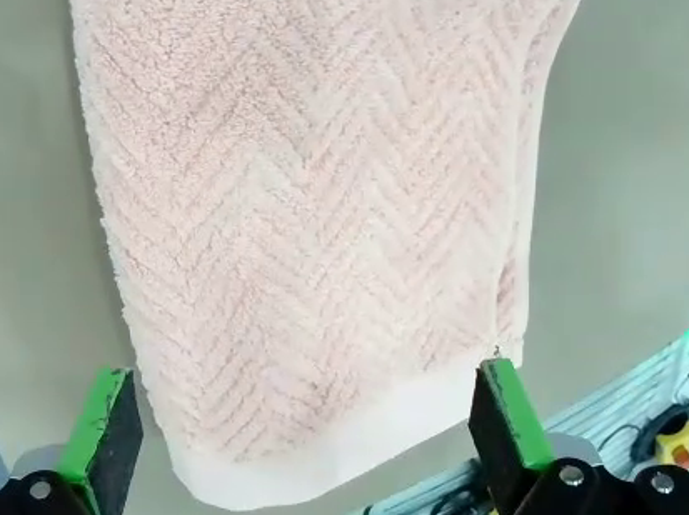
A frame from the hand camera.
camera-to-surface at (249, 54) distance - 18.0 cm
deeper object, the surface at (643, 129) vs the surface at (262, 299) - the surface at (643, 129)
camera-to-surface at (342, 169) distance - 21.5 cm
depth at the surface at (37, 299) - 23.4 cm
